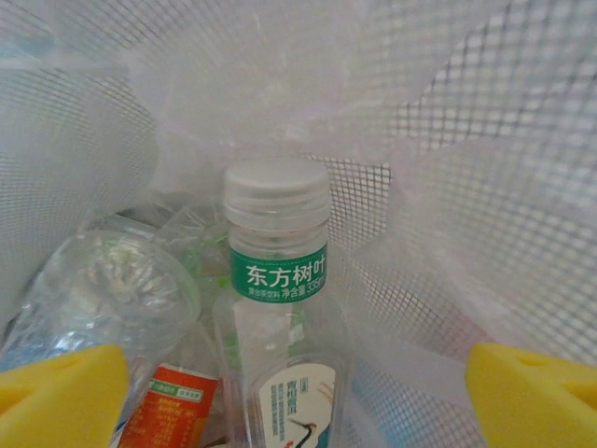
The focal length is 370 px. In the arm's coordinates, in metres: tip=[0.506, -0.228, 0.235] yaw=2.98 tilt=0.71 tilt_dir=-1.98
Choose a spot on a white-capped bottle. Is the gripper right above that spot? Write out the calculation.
White-capped bottle: pixel (281, 326)
Spot straight below the gripper: (268, 346)
Gap right in the image ≈ 0.004 m
Gap up in the image ≈ 0.008 m
Image right, in the arm's axes = (cos(yaw), sin(yaw)) = (cos(2.98), sin(2.98)) = (-0.987, 0.161)
Image up, in the arm's axes = (-sin(yaw), cos(yaw)) = (-0.161, -0.987)
Move = gap right × image right + gap up × image up = 0.004 × (-0.987, 0.161) + 0.008 × (-0.161, -0.987) = (-0.005, -0.007) m
New position = tip + move = (0.506, -0.228) + (-0.005, -0.007) = (0.501, -0.235) m
Length of the move = √((-0.005)² + (-0.007)²) = 0.009 m
Lined up (within 0.02 m)? 0.009 < 0.02, so yes
